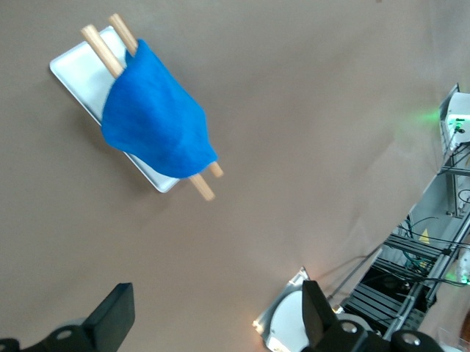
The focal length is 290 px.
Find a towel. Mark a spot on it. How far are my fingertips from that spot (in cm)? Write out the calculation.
Where the fingertips would meet: at (219, 286), depth: about 16.4 cm
Towel: at (154, 121), depth: about 32.4 cm
Forward = object depth - fingertip depth = 32.4 - 16.4 = 16.0 cm
Right of the fingertips: about -8.4 cm
Down from the fingertips: about -12.8 cm
Straight-line distance = sqrt(forward^2 + right^2 + down^2) = sqrt(16.0^2 + (-8.4)^2 + (-12.8)^2) = 22.1 cm
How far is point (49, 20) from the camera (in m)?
0.365
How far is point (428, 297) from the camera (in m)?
1.442
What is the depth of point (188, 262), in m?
0.544
